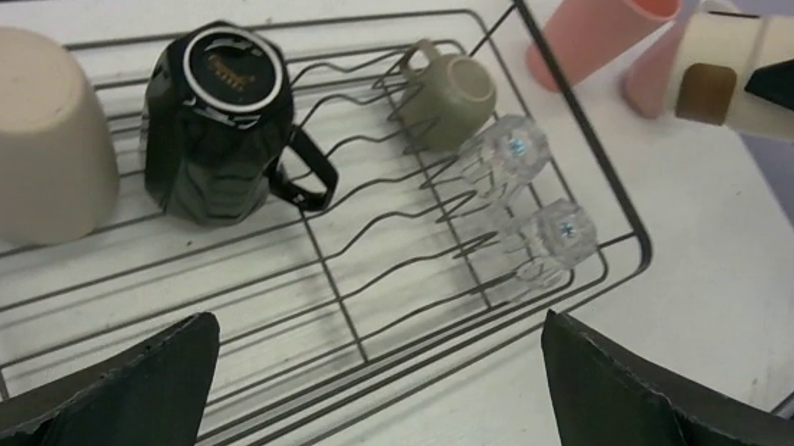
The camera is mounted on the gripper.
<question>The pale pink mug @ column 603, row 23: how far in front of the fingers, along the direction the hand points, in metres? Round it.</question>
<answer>0.38 metres in the pointing direction.</answer>
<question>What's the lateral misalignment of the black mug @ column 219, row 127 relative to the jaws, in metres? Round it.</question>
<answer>0.08 metres to the left, approximately.</answer>
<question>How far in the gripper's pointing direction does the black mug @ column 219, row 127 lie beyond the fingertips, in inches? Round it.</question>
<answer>Roughly 6 inches.</answer>
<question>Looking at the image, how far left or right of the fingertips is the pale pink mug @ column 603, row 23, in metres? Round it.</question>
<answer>It's 0.18 metres to the right.</answer>
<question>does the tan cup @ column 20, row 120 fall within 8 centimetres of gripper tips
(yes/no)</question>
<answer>No.</answer>
